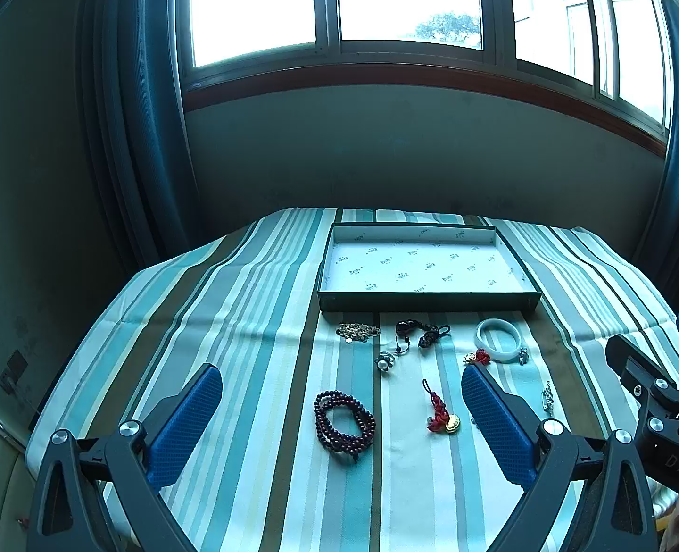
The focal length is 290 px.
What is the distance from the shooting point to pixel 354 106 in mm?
756

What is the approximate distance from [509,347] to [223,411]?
0.356 metres

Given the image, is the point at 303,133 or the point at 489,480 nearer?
the point at 489,480

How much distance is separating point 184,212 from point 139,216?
0.528 feet

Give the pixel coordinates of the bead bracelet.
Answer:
(343, 421)

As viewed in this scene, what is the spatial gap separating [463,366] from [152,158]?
877 millimetres

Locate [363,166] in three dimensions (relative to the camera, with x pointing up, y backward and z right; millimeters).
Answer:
(343, -862, 74)

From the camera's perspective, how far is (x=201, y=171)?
91.1 cm

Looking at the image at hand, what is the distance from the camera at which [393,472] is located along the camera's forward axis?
0.708 ft

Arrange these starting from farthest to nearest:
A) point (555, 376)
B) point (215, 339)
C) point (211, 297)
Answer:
point (211, 297) > point (215, 339) > point (555, 376)

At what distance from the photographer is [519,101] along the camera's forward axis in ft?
2.149

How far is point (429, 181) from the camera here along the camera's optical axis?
86.3 centimetres

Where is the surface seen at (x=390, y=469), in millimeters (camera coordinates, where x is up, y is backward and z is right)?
(-175, -218, 46)

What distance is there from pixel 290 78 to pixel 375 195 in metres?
0.466

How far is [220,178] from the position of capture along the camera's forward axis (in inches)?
36.29

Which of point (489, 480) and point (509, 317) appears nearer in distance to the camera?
point (489, 480)

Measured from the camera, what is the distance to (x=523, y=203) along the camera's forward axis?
848 mm

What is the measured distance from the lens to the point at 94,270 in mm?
725
